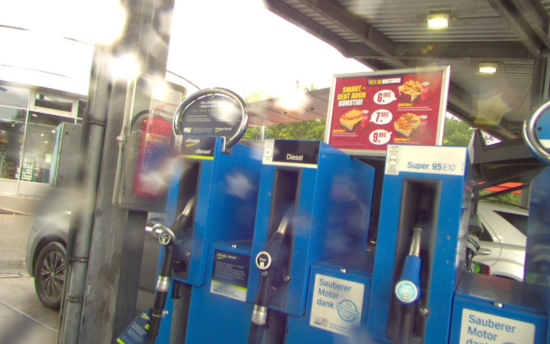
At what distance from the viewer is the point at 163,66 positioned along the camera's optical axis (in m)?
1.99

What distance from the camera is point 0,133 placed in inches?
661

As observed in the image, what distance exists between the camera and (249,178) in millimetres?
1480

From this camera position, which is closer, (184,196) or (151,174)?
(151,174)

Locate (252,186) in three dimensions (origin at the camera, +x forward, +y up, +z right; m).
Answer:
(1.50, -0.06, -0.09)

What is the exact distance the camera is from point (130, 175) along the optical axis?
6.16ft

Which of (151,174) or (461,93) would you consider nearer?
(461,93)

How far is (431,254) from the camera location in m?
2.20

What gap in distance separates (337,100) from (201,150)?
52cm

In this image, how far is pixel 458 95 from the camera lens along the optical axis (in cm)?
130

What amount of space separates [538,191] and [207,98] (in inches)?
44.0

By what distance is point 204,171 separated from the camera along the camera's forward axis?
55.2 inches

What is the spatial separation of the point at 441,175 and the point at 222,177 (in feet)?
2.38

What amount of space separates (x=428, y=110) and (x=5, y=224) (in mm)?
9572

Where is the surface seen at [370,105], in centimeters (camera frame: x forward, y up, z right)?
(130, 21, 32)

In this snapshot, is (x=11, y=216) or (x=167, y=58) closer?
(x=167, y=58)

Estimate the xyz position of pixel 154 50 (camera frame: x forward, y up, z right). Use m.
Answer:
(1.95, 0.60, -0.62)

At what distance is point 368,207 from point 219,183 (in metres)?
0.64

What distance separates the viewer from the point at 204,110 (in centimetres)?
152

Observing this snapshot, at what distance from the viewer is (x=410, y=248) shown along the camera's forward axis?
2.21 meters

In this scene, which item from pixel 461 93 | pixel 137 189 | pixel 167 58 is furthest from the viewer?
pixel 167 58

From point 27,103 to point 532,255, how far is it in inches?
734

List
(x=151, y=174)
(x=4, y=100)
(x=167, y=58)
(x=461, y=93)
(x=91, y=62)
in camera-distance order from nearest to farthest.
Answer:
1. (x=461, y=93)
2. (x=151, y=174)
3. (x=167, y=58)
4. (x=91, y=62)
5. (x=4, y=100)
